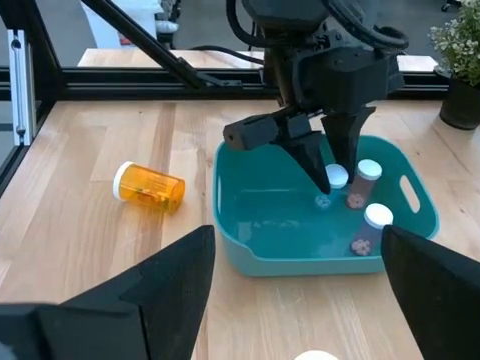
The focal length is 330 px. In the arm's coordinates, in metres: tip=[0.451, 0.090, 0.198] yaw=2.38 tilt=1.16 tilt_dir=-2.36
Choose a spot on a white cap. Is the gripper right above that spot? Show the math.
White cap: pixel (334, 179)
Where the gripper would land: below the image
Gap right in the image ≈ 0.063 m
Gap up in the image ≈ 0.170 m
Image right, in the arm's axes = (cos(yaw), sin(yaw)) = (cos(2.38), sin(2.38)) = (-0.724, 0.690)
Image up, in the arm's axes = (-sin(yaw), cos(yaw)) = (-0.690, -0.724)
Move = gap right * image right + gap up * image up = 0.063 * (-0.724, 0.690) + 0.170 * (-0.690, -0.724) = (-0.163, -0.080) m
Target = tip + move = (0.451, 0.090) + (-0.163, -0.080) = (0.288, 0.010) m
Length of the move = sqrt((-0.163)^2 + (-0.080)^2) = 0.182 m
Lined up (within 0.02 m)? 0.182 >= 0.02, so no
